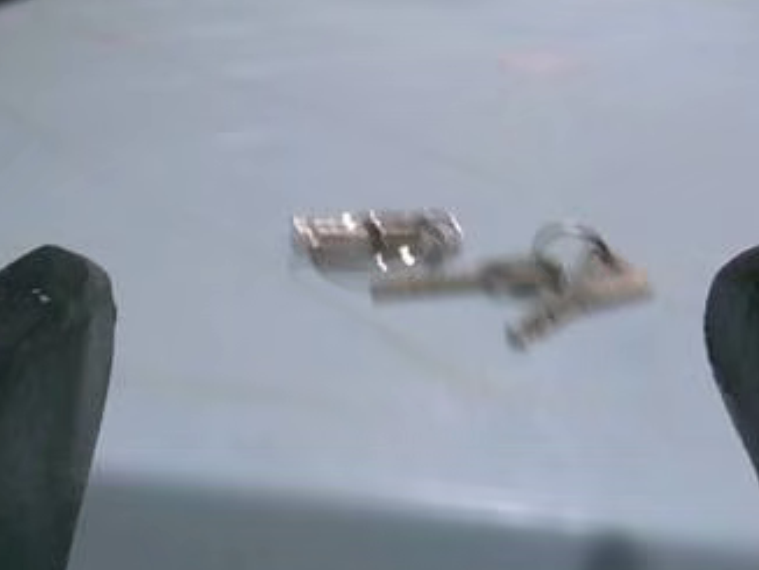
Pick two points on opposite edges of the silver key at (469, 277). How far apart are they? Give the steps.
Actual span ≈ 5.2 cm
Opposite edges: (378, 279), (564, 276)
Span in pixels = √((564 - 378)² + (279 - 276)²) = 186 px
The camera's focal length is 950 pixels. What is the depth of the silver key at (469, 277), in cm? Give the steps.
Depth = focal length × actual span / span in pixels = 950 × 5.2 / 186 = 26.6 cm
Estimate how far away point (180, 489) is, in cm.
20.3
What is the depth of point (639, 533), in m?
0.186
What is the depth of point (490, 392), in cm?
21.3
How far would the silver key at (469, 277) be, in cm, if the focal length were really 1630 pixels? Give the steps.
Depth = focal length × actual span / span in pixels = 1630 × 5.2 / 186 = 45.6 cm
